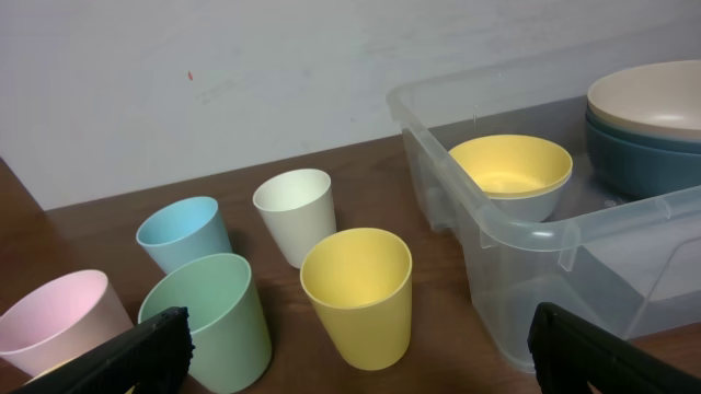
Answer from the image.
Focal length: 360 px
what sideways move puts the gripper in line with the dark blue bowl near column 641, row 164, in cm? Roughly 25.3cm right.
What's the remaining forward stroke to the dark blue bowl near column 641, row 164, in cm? I'd say 22.0cm.
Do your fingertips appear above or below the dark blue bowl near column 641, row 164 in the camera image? In the camera image, the fingertips are below the dark blue bowl near column 641, row 164.
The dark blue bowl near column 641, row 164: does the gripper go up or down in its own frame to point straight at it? It's down.
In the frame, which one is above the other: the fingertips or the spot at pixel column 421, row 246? The spot at pixel column 421, row 246 appears above the fingertips in the frame.
